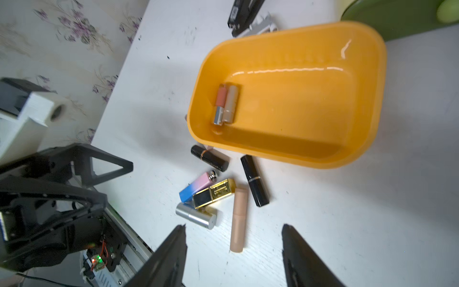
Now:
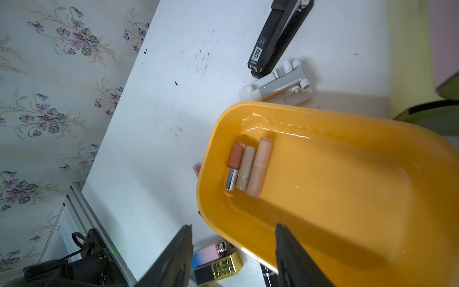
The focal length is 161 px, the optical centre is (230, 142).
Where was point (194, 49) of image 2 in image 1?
[183, 27]
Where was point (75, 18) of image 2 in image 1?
[75, 8]
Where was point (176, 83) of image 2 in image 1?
[168, 57]
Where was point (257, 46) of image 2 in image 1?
[234, 6]
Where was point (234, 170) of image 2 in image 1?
[220, 107]
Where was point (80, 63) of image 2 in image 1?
[79, 49]
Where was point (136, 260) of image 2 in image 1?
[135, 213]
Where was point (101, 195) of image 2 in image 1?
[100, 168]
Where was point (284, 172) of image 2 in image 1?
[261, 102]
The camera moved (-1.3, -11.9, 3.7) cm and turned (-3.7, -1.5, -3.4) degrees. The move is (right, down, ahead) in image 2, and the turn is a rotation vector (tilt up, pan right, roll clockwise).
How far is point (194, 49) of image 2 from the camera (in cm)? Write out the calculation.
Match in image 1: (183, 27)
Lens distortion: small, but non-square pixels can throw off triangulation
Estimated depth ≈ 38.4 cm
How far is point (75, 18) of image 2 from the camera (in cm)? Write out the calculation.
Match in image 1: (75, 8)
Lens distortion: small, but non-square pixels can throw off triangulation
Estimated depth ≈ 42.8 cm
